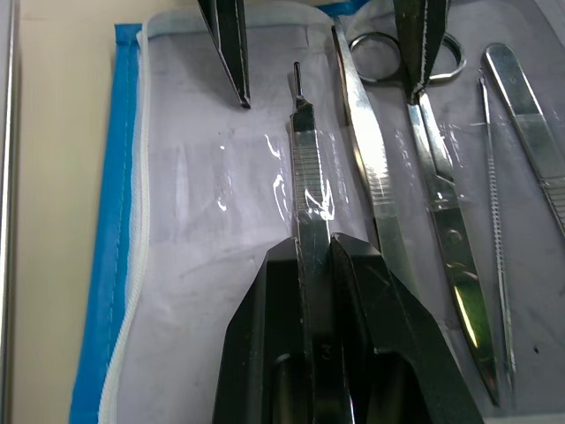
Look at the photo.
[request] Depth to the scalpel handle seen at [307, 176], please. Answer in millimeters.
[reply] around 118 mm
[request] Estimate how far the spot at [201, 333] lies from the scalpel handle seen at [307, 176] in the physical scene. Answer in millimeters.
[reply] around 60 mm
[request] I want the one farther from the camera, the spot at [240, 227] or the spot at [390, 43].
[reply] the spot at [390, 43]
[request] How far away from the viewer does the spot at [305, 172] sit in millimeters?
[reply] around 118 mm
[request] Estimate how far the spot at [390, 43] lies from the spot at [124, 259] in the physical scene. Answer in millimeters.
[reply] around 129 mm
